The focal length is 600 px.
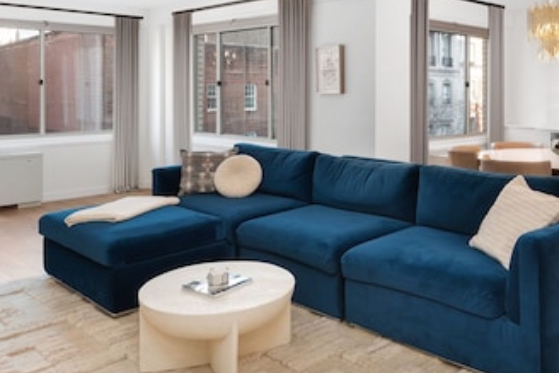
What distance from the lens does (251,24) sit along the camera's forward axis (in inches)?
282

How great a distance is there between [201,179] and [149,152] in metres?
3.95

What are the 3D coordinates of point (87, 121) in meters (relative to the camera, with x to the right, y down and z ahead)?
(-2.53, -0.90, 8.45)

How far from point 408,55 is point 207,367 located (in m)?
3.91

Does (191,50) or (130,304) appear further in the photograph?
(191,50)

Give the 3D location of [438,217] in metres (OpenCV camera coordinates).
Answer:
(1.00, 0.19, 3.64)

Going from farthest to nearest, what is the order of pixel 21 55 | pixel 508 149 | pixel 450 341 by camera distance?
pixel 21 55 → pixel 508 149 → pixel 450 341

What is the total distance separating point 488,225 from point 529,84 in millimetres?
5617

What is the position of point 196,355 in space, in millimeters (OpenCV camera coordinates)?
(-391, 829, 3137)

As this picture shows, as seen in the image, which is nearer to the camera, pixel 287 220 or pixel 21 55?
pixel 287 220

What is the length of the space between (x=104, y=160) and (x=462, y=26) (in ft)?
16.5

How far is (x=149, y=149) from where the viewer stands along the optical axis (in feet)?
28.9

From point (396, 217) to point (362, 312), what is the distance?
2.65 ft

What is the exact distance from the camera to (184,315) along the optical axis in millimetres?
2800

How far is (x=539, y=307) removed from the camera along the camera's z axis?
2515 millimetres

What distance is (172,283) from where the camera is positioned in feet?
10.5

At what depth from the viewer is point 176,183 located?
17.3 ft

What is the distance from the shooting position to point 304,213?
4.23 m

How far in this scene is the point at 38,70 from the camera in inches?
314

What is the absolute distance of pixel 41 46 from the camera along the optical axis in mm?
7935

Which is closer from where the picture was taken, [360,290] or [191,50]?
[360,290]

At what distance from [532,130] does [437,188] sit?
177 inches

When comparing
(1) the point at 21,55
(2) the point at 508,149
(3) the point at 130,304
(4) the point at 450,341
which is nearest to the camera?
(4) the point at 450,341
